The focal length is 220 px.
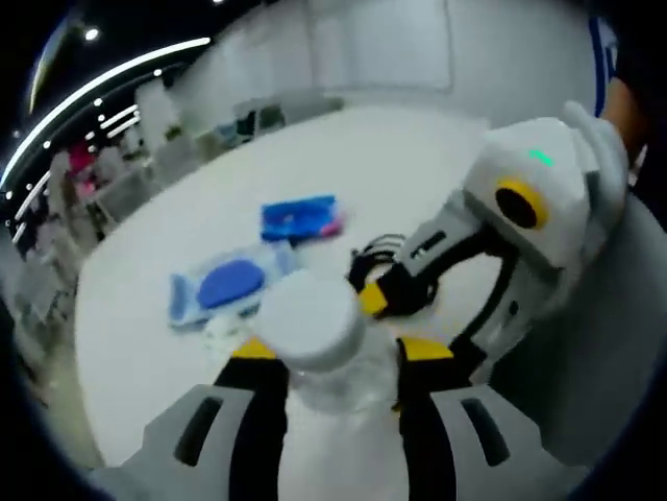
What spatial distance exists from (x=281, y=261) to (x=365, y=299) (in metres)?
0.191

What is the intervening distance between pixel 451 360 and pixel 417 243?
0.080 meters

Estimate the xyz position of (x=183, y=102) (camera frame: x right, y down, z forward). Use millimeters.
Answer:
(-3558, -3262, 3276)

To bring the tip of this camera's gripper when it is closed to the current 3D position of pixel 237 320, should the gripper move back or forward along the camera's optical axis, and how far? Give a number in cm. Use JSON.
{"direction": "forward", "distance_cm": 7.4}

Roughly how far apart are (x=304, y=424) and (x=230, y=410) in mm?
167

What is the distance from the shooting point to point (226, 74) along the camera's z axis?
2.713 metres

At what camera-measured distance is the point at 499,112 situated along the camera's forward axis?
54.13 inches

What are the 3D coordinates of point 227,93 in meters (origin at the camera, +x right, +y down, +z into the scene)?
(-2.100, -2.848, 3.002)

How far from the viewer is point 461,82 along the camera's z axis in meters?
1.423

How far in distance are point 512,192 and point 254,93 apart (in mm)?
3942

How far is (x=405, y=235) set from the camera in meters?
0.347

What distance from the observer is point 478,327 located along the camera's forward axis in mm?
102

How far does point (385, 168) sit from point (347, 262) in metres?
0.346

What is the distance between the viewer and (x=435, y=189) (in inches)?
17.75

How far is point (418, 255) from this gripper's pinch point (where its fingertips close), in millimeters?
71

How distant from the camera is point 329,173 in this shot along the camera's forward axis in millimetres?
559

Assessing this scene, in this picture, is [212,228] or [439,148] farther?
[439,148]

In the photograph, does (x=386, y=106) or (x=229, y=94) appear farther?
(x=229, y=94)

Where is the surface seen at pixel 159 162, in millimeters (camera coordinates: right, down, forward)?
(-1813, -844, 1552)

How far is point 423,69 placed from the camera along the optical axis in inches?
59.75

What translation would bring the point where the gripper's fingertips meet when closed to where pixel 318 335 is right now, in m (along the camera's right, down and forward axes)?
(-0.004, -0.024, -0.063)

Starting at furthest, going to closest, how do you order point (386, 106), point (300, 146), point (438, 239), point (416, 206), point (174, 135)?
point (174, 135)
point (386, 106)
point (300, 146)
point (416, 206)
point (438, 239)

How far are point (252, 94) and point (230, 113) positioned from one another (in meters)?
0.799

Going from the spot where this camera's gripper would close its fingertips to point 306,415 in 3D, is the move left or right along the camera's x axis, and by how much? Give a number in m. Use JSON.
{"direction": "left", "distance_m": 0.030}

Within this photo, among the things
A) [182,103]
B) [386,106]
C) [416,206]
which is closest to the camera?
[416,206]

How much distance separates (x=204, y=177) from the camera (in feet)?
2.408

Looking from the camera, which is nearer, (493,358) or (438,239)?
(493,358)
